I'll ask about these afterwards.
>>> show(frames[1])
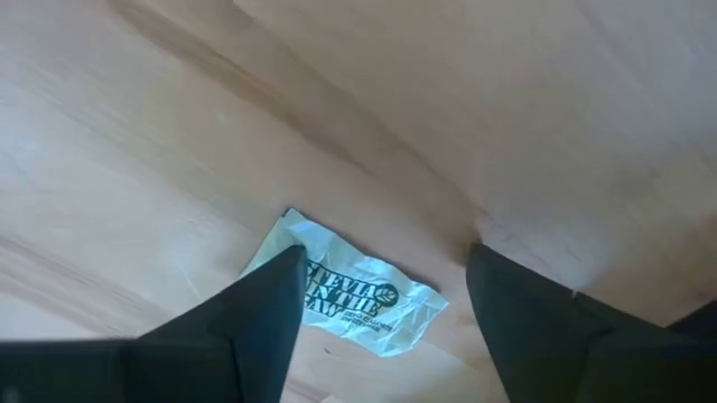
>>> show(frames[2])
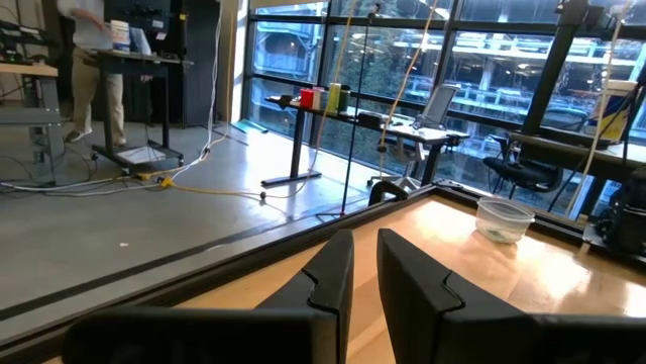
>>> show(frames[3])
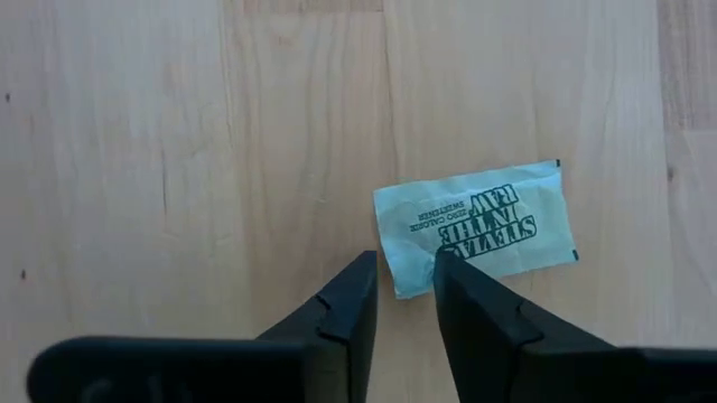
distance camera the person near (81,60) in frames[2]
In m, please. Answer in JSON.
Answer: {"estimate_m": 2.734}
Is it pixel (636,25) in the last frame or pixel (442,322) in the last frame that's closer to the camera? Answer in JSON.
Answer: {"estimate": "pixel (442,322) in the last frame"}
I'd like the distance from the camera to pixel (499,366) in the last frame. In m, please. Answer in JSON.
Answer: {"estimate_m": 0.063}
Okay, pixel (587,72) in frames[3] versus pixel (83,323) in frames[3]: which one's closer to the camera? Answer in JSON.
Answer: {"estimate": "pixel (83,323) in frames[3]"}
